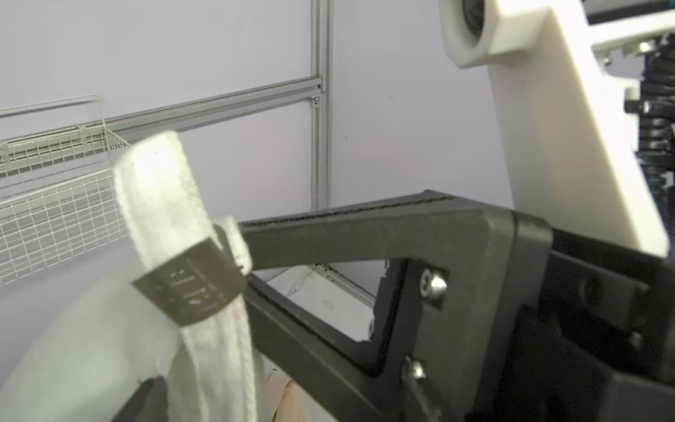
range to the hanging strap seen at [222, 418] ... 4 inches
the metal adjustable buckle seen at [190, 294] camera depth ... 4 inches
depth gap pixel [353, 141] vs pixel [206, 2] ... 10 inches
closer to viewer pixel [450, 152] vs pixel [555, 97] ... Pixel [555, 97]
depth reading for pixel [596, 336] ... 4 inches
camera range to pixel [572, 70] ... 4 inches
the hanging strap seen at [222, 418] ↔ the metal adjustable buckle seen at [190, 294] distance ... 1 inch
pixel [398, 82] depth (from camera) ... 29 inches
